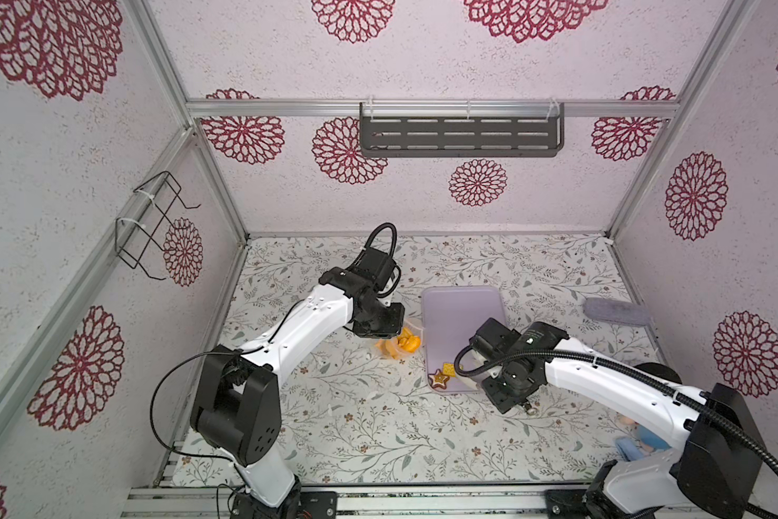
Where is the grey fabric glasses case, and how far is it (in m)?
(610, 310), 1.020 m
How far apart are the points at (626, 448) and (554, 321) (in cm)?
33.3
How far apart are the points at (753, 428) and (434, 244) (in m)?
0.881
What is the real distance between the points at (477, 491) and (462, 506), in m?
0.041
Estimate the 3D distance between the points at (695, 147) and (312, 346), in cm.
98.5
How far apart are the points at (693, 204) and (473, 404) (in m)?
0.713
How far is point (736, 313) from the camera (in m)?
0.826
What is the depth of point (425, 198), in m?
1.187
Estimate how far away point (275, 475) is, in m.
0.600
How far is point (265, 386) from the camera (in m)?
0.444
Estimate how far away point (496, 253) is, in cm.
119.4
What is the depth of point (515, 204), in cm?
121.2
